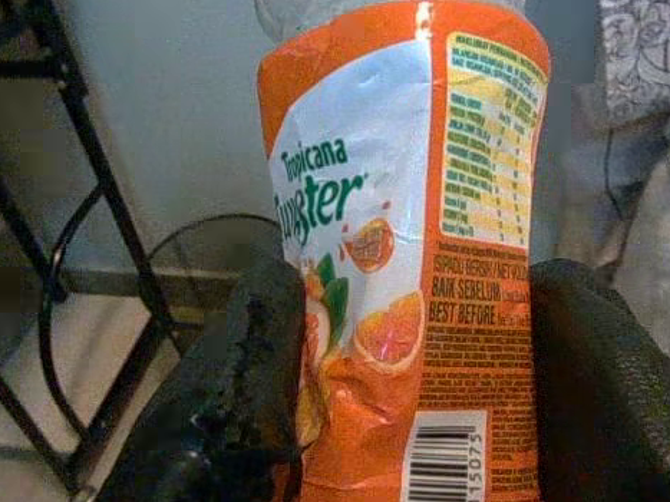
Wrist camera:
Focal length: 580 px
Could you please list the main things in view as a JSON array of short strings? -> ["crumpled Tropicana Twister bottle", "dark gripper fingers", "black metal frame", "patterned grey and white material", "plain wall"]
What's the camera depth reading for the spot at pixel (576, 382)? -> Approximately 7.3 centimeters
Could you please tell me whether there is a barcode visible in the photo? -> Yes, there is.
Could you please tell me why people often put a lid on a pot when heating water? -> A lid keeps heat and steam in, so the water boils faster and uses less energy.
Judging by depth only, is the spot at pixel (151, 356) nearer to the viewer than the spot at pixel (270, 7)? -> No
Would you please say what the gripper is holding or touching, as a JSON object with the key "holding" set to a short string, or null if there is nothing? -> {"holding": "plastic drink bottle with an orange and white label"}
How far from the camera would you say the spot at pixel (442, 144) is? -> Approximately 8.1 centimeters
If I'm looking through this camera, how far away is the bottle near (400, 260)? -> Approximately 7.9 centimeters
